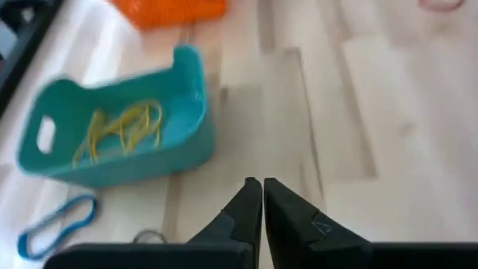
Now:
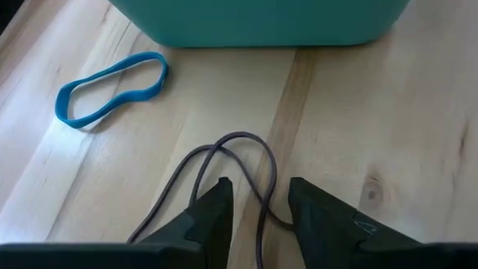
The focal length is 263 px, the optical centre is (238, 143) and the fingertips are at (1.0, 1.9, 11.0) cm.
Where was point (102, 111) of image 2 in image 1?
[56, 240]
